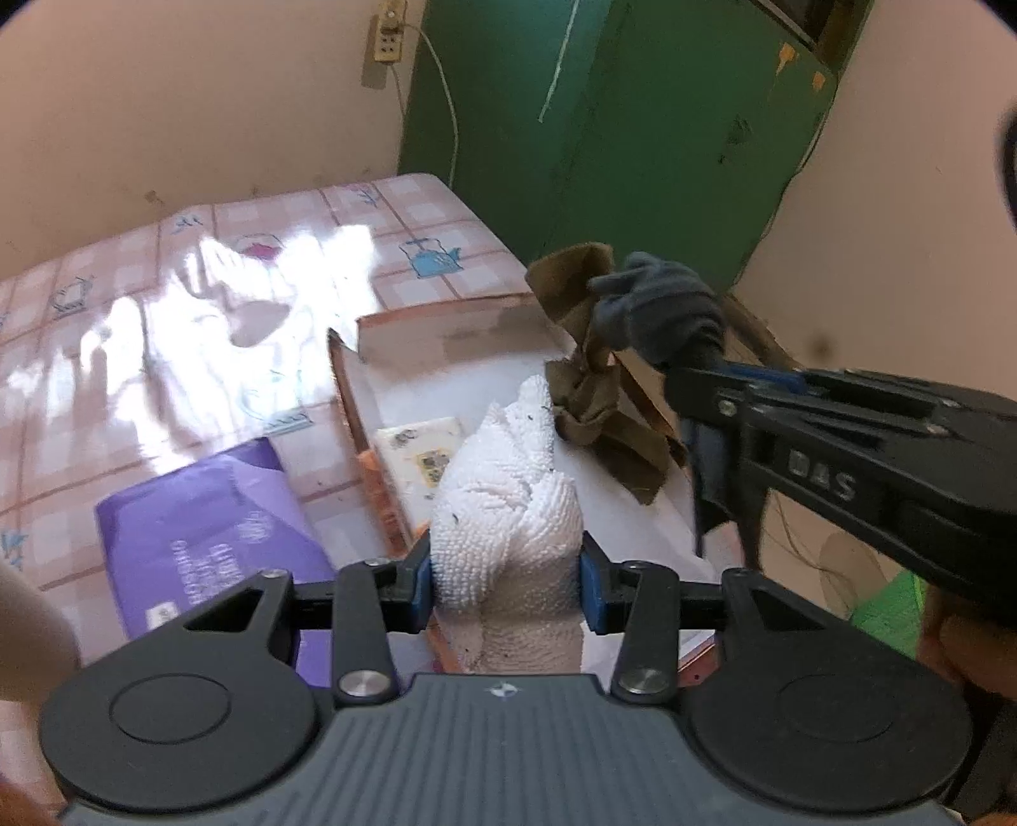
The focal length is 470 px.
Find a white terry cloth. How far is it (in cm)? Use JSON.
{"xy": [509, 502], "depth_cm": 12.8}
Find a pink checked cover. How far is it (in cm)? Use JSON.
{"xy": [191, 305], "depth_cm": 33.1}
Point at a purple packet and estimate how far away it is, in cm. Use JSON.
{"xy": [204, 541], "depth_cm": 15.9}
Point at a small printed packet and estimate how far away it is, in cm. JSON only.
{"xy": [420, 448], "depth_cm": 26.0}
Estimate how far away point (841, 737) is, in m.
0.041
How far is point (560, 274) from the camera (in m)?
0.329
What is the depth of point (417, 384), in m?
0.329
